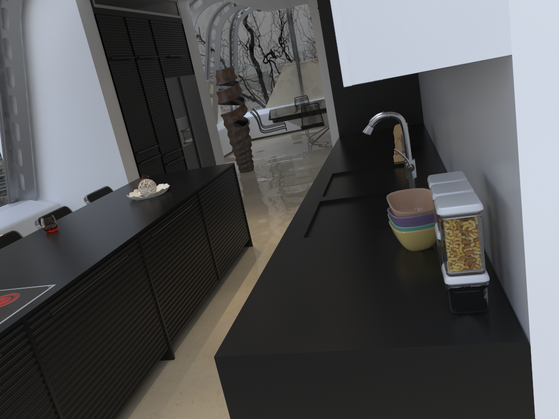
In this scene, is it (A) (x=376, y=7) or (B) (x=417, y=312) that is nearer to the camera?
(A) (x=376, y=7)

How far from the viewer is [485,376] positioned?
121 centimetres

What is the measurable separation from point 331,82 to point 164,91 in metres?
2.71

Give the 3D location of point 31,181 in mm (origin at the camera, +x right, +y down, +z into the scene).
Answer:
(-2870, -325, 5600)

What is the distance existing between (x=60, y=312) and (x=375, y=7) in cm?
185

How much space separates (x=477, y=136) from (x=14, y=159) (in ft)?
17.9

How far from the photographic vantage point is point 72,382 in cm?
216

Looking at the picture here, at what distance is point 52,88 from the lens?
5.26 metres

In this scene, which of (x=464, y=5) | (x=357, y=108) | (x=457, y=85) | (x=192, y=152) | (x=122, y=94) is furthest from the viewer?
(x=192, y=152)

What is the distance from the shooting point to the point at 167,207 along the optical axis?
3313mm

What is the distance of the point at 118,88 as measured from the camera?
5.43 metres

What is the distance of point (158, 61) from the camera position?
251 inches

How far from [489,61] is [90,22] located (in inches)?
193

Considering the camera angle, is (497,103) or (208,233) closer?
(497,103)

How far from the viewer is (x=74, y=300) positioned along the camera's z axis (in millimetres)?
2244

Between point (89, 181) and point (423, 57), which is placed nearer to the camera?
point (423, 57)

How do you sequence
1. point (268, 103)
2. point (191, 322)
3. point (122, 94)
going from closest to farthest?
point (191, 322)
point (122, 94)
point (268, 103)

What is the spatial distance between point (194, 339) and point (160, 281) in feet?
1.67

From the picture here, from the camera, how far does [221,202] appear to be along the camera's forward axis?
417 cm

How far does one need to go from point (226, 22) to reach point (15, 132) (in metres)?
7.23

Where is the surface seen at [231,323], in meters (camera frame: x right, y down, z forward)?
(-0.33, 0.79, 3.35)

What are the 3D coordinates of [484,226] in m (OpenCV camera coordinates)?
(0.70, 0.06, 1.64)

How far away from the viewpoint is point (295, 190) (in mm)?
6655
